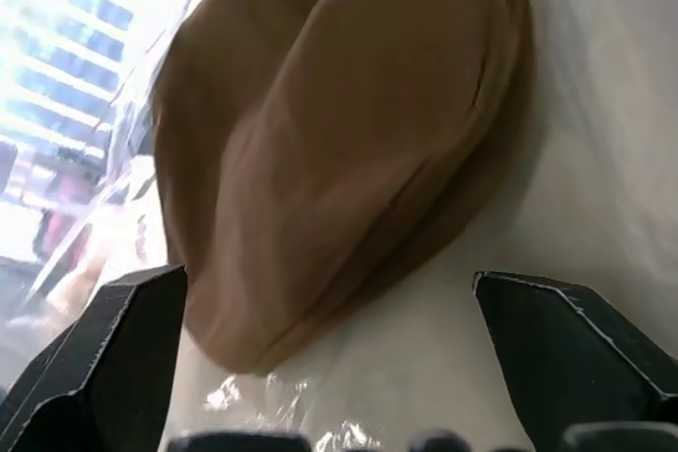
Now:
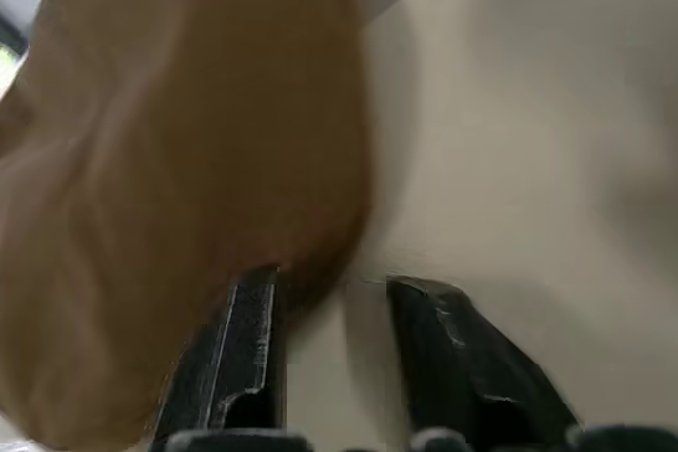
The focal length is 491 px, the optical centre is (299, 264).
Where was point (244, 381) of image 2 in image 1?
on the gripper
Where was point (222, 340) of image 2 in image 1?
on the gripper
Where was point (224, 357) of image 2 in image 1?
on the gripper
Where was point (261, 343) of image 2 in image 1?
on the gripper
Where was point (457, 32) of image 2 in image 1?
out of view
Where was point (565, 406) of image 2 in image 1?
on the gripper
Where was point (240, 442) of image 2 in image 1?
on the gripper
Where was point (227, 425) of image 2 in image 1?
on the gripper
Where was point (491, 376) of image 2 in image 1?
on the gripper
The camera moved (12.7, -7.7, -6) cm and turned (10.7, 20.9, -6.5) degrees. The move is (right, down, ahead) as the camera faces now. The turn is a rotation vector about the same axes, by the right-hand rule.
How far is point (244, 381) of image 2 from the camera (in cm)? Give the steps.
Same point in image 1: it moves with the camera, so can't triangulate
Depth: about 6.6 cm
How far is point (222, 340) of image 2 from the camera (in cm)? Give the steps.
Same point in image 1: it moves with the camera, so can't triangulate
Depth: about 7.4 cm
